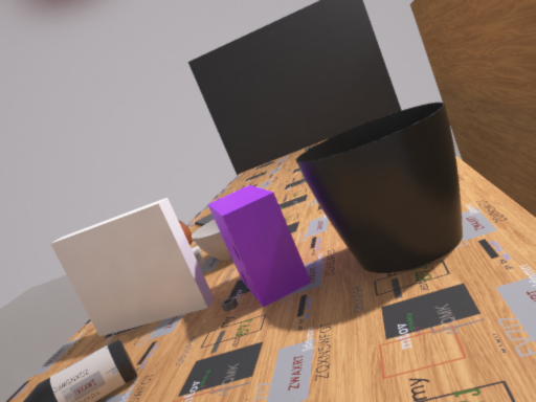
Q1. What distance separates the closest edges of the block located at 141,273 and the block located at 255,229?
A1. 2.0 inches

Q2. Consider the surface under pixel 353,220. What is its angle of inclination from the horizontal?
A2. 80 degrees

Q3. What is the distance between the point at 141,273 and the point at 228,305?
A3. 5.9 inches

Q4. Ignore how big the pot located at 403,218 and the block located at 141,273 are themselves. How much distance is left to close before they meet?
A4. 8.0 inches

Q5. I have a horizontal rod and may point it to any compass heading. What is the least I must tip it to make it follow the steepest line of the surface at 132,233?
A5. 90 degrees

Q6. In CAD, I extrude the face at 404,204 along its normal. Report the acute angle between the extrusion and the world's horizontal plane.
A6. 10 degrees

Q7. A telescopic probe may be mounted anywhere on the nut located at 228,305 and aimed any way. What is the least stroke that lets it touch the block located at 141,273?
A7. 1.6 inches

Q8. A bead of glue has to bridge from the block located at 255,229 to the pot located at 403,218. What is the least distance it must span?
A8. 1.7 inches

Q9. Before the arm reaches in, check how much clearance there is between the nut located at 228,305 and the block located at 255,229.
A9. 1.0 inches

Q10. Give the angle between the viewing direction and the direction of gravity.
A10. 79 degrees

